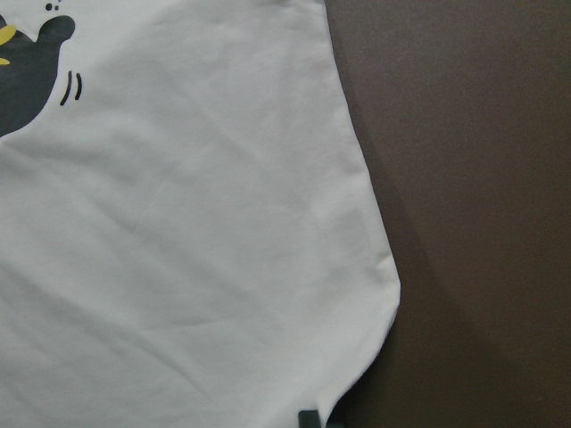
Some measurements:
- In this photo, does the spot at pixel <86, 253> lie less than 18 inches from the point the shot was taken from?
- Yes
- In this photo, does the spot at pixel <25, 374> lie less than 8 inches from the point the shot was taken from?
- No
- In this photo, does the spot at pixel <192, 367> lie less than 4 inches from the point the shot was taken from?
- No
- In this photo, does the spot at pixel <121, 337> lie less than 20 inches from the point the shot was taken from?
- Yes
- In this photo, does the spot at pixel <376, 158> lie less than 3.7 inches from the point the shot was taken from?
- No
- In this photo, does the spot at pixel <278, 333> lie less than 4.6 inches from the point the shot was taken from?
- No
